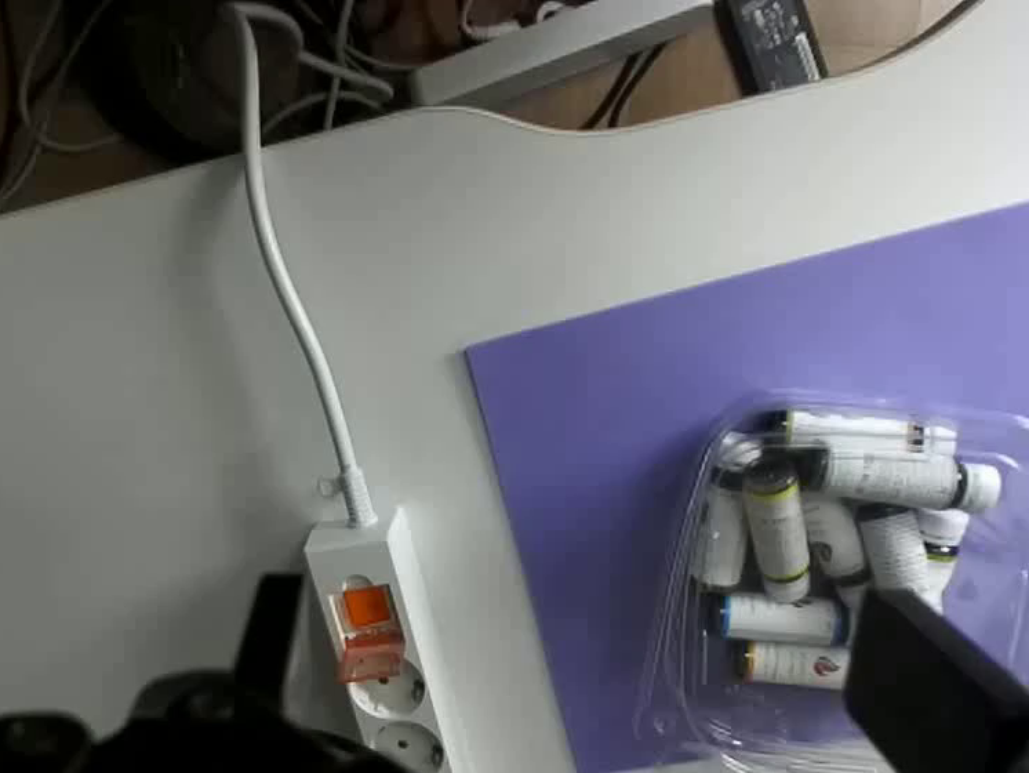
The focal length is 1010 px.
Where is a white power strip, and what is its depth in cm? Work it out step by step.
Location: (367, 577)
Opposite edges: (343, 679), (438, 652)
Size in the image = sqrt((438 - 343)^2 + (679 - 652)^2) = 99 px
Physical size: about 5.3 cm
Distance from the camera = focal length * physical size / size in the image = 1010 * 5.3 / 99 = 54.1 cm
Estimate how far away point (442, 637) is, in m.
0.56
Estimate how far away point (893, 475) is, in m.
0.45
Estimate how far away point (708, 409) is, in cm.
49.4
